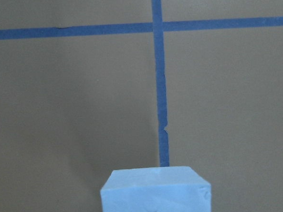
In this picture, how far from the camera is the surface at (231, 90)? Report lengths in millimetres. Format: JSON Answer: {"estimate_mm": 226}
What's the camera depth reading for the surface at (102, 160)? Report lengths in millimetres. Format: JSON Answer: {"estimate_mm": 223}
What is the distance between the surface at (6, 169) and the surface at (147, 53), measured point to point? Report lengths in millimetres. Format: JSON Answer: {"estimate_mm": 183}
distance camera the surface at (231, 146)
Report lengths in millimetres. Format: JSON Answer: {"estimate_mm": 227}
how far apart the surface at (15, 33) and the surface at (231, 146)
Report lengths in millimetres. Format: JSON Answer: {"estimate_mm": 245}
Report the point-to-point distance between the surface at (227, 118) and the surface at (231, 90). Report lengths in millimetres. Format: JSON Answer: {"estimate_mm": 28}
Checking: how far is the surface at (15, 33) from my camera right now? Report lengths in millimetres. Format: JSON Answer: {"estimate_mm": 218}
Please tell me the depth of the surface at (227, 118) as seen from the camera. Report lengths in millimetres. Format: JSON Answer: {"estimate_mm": 227}
